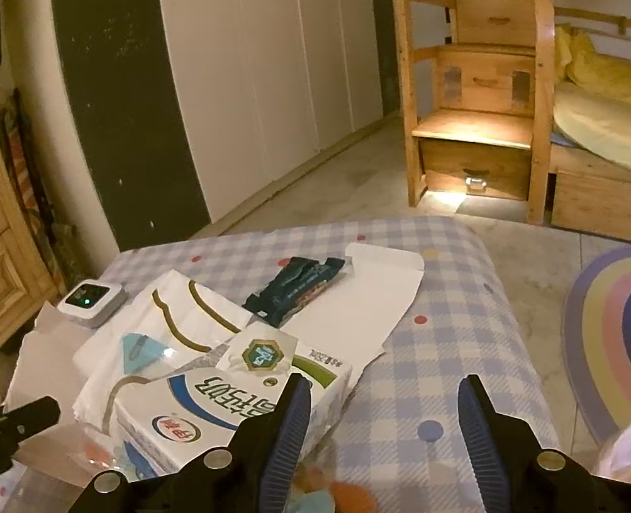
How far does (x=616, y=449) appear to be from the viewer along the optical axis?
0.259 m

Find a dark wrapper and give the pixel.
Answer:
[297, 284]

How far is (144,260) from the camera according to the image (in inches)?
17.91

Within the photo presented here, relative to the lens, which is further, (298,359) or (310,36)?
(310,36)

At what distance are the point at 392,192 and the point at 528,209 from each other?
55.5 centimetres

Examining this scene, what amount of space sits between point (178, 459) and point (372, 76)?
240.2 cm

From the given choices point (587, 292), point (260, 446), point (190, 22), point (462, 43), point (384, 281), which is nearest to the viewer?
point (260, 446)

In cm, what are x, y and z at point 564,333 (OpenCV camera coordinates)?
(55.3, 16.8, 72.7)

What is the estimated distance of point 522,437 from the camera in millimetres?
75

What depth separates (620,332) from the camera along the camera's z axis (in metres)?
0.678

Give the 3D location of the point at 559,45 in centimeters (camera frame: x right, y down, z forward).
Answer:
(106.4, -102.2, 134.2)

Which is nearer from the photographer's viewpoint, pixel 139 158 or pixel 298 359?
pixel 298 359

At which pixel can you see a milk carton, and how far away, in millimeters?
(228, 410), 153 millimeters

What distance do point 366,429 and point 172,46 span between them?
50.22 inches

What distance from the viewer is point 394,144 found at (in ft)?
6.686

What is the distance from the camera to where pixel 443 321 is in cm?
26.9

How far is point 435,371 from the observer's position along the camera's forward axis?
231 mm

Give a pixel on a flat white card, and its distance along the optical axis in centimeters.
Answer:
[379, 284], 31.5 centimeters

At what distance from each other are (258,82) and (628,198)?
4.589ft

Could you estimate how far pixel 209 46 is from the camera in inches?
47.13
